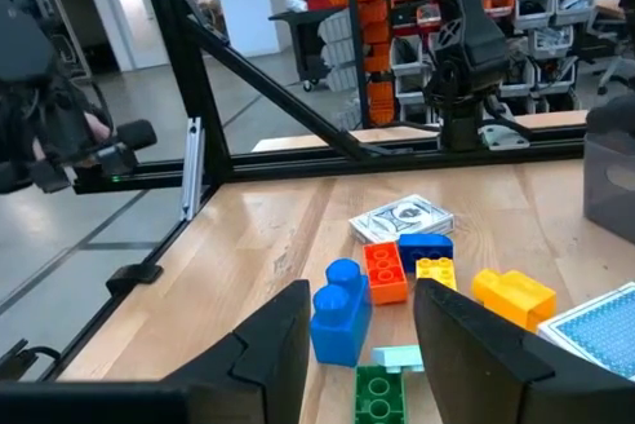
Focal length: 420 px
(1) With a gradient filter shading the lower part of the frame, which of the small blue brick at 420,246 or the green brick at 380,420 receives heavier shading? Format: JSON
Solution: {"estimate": "the green brick"}
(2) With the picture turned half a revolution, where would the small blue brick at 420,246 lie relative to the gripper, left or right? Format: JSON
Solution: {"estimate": "left"}
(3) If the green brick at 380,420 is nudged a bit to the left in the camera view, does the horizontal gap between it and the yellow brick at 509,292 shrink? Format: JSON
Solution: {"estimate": "no"}
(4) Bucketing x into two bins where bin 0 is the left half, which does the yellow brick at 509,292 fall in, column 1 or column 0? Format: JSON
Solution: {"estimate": "column 1"}
